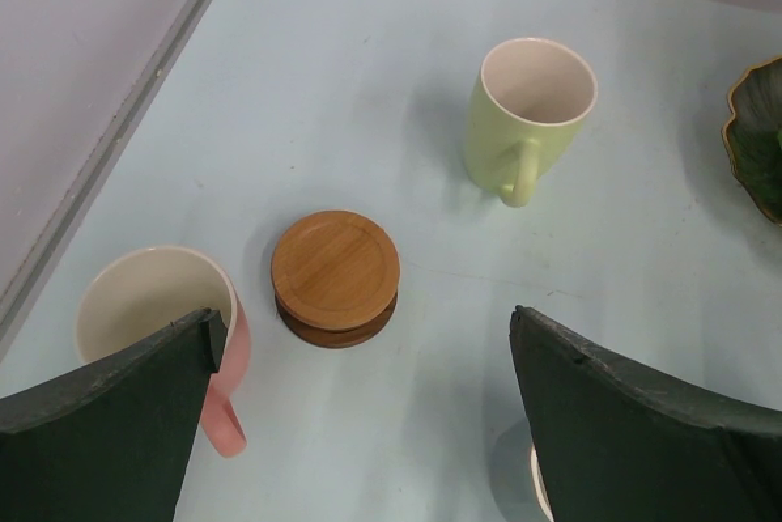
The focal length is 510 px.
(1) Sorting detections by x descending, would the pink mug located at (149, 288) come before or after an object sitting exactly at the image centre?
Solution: after
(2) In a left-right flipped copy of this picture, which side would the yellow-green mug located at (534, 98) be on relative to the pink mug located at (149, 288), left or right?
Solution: left
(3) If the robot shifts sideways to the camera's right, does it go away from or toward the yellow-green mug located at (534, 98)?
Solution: toward
